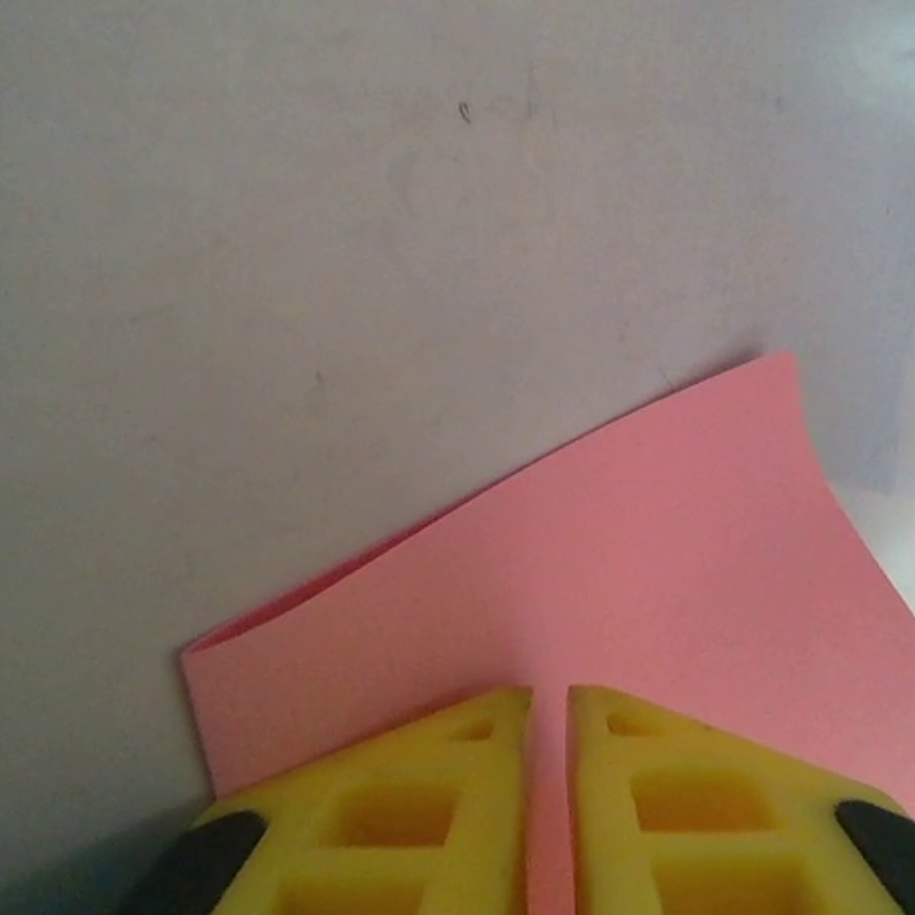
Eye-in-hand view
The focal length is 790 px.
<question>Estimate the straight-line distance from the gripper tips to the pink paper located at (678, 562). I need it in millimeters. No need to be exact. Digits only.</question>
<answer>36</answer>
